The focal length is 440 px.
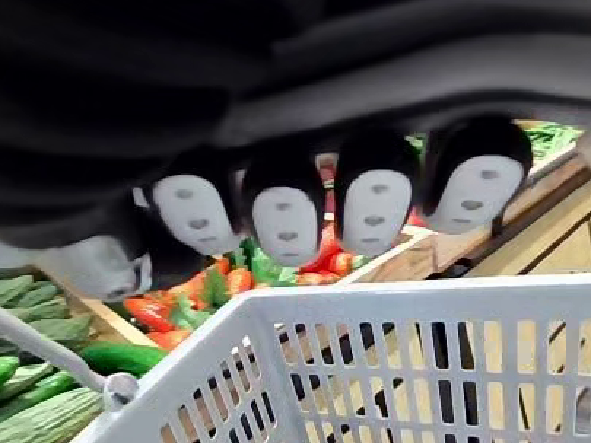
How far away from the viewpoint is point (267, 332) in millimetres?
289

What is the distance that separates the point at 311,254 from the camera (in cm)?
9.4

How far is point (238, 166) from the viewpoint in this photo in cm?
8.2

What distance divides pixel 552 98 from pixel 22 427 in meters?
0.517

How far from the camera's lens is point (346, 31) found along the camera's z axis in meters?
0.064

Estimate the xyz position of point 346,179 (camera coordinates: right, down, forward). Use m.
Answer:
(0.009, -0.007, 0.080)

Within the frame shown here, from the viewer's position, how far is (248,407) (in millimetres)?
274

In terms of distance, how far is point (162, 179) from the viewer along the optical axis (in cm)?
7.6

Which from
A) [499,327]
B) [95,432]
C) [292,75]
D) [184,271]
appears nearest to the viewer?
[292,75]

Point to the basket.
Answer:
(458, 394)

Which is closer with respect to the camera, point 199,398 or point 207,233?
point 207,233

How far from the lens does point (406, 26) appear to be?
63 mm

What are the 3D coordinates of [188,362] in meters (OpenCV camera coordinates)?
(-0.058, 0.077, 0.234)

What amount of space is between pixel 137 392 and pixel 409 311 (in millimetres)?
167

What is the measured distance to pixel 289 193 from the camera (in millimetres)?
78

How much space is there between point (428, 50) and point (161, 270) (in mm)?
66

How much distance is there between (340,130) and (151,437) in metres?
0.194

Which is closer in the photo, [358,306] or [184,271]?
[184,271]
